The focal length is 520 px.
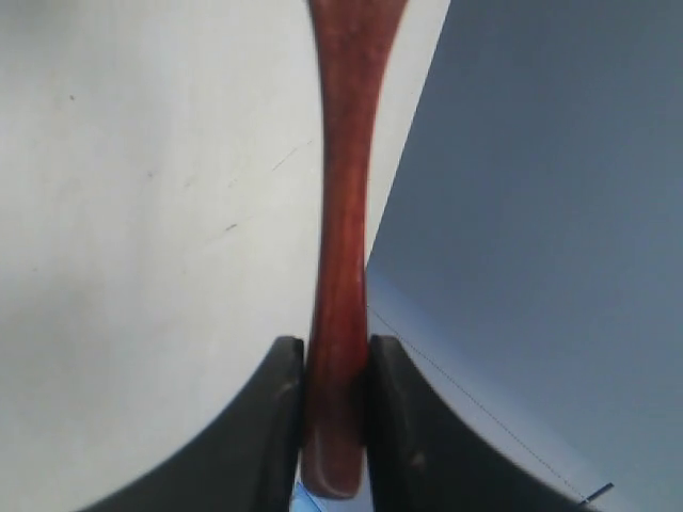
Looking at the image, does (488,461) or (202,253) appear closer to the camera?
(488,461)

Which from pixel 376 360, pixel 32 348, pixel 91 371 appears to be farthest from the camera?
pixel 91 371

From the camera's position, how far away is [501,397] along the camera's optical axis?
762 millimetres

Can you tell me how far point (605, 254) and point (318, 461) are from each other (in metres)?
0.521

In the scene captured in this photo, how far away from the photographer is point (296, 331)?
1.710 ft

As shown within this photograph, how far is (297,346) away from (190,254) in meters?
0.229

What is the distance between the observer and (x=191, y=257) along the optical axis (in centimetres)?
32.4

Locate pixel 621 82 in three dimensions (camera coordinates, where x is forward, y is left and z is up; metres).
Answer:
(0.475, -0.252, 0.135)

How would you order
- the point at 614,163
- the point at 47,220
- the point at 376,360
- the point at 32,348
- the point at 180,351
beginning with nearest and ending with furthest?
the point at 376,360 → the point at 47,220 → the point at 32,348 → the point at 180,351 → the point at 614,163

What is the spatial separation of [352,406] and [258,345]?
0.381 metres

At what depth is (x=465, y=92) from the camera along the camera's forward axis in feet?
1.908

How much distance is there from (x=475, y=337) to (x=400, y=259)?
0.496ft

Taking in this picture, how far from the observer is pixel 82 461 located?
389 mm

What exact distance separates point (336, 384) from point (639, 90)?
18.58 inches

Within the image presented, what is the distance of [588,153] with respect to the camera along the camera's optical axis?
520 millimetres

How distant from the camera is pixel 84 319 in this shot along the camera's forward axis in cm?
29.2

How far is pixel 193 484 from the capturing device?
6.4 centimetres

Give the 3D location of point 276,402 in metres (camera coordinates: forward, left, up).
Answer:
(0.086, 0.010, -0.028)

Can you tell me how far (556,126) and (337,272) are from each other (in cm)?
48.9

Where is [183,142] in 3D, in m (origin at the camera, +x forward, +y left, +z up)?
(0.261, 0.078, 0.045)

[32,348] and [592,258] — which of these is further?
[592,258]

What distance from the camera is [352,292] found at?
10.8cm
